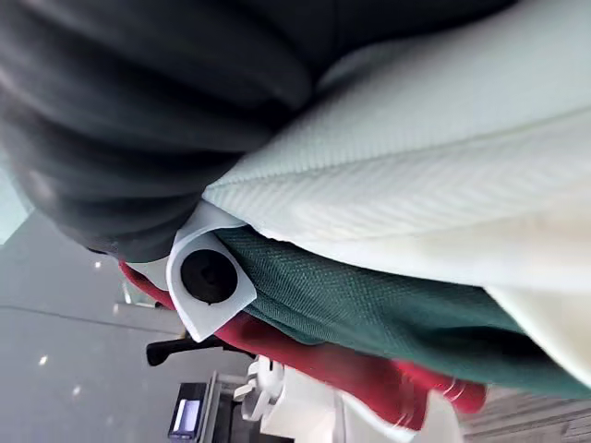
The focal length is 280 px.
Question: Is the spot at pixel column 459, row 76 in front of the spot at pixel column 406, row 275, as seen from the camera?
Answer: Yes

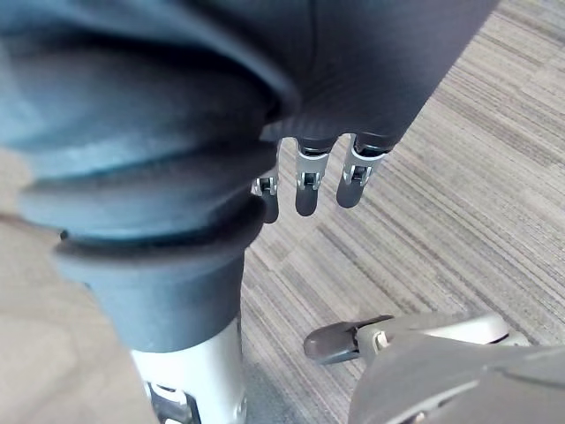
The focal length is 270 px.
Question: Is the spot at pixel column 446, row 63 in front of the spot at pixel column 423, row 166, as seen from the camera?
Answer: Yes

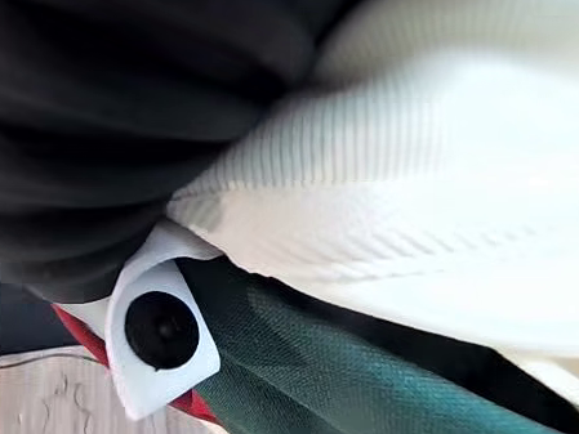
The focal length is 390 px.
Question: Is the spot at pixel column 540, row 102 in front of the spot at pixel column 284, row 388, as seen from the camera?
Answer: Yes

